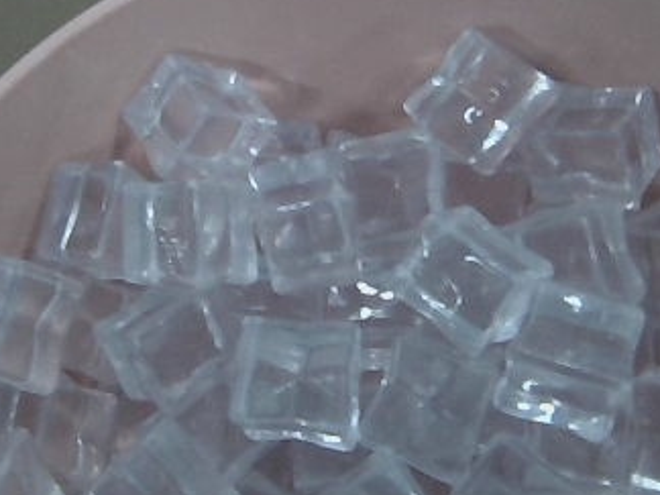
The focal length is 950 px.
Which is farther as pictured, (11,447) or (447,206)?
(447,206)

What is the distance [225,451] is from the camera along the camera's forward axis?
0.197 meters

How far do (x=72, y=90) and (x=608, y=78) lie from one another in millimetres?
114

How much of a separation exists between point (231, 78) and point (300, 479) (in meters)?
0.087

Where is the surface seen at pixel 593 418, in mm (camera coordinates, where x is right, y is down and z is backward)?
(50, 33, -188)

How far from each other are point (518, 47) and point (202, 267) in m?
0.084

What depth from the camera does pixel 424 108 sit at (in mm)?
208

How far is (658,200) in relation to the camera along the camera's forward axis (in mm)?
215

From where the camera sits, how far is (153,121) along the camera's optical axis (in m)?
0.202

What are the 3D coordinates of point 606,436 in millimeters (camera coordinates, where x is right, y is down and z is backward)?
(52, 36, -188)

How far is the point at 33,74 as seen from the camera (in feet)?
0.592

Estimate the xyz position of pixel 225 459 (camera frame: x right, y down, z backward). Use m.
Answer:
(-0.022, 0.043, -0.197)

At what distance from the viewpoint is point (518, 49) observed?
20.9 centimetres

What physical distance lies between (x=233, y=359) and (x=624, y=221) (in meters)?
0.088

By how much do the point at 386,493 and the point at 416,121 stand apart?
0.079m

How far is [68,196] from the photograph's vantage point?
0.198m

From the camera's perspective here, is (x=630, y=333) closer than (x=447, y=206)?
Yes

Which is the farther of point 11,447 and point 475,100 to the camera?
point 475,100

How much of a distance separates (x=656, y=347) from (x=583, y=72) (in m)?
0.060

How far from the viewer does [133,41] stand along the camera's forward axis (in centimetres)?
19.2

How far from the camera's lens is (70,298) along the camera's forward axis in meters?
0.193
